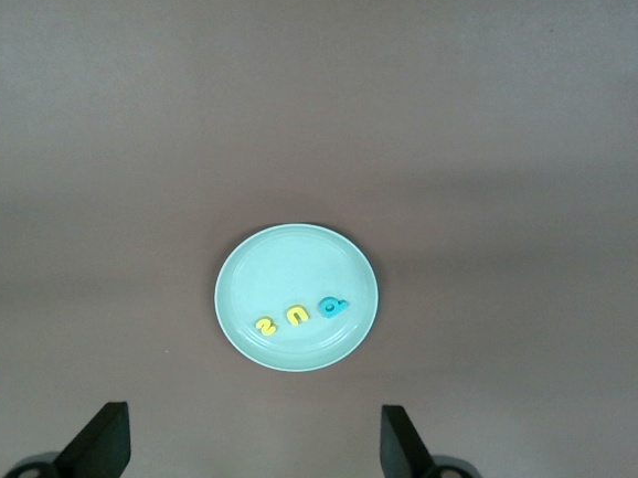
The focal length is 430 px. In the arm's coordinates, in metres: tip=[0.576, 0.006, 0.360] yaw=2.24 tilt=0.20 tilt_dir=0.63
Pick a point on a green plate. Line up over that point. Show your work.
Green plate: pixel (290, 263)
Spot straight below the gripper: (277, 213)
Offset right in the picture ≈ 0.016 m
Offset up in the picture ≈ -0.062 m
Picture right, in the arm's axes = (cos(yaw), sin(yaw)) = (cos(2.24), sin(2.24)) = (-0.620, 0.784)
Picture up, in the arm's axes = (-sin(yaw), cos(yaw)) = (-0.784, -0.620)
Move = offset right · picture right + offset up · picture up = 0.016 · (-0.620, 0.784) + (-0.062) · (-0.784, -0.620) = (0.039, 0.051) m
Goal = tip + move = (0.576, 0.006) + (0.039, 0.051) = (0.615, 0.057) m
Distance to move = √(0.039² + 0.051²) = 0.064 m
Already lined up (within 0.02 m)? 0.064 ≥ 0.02, so no
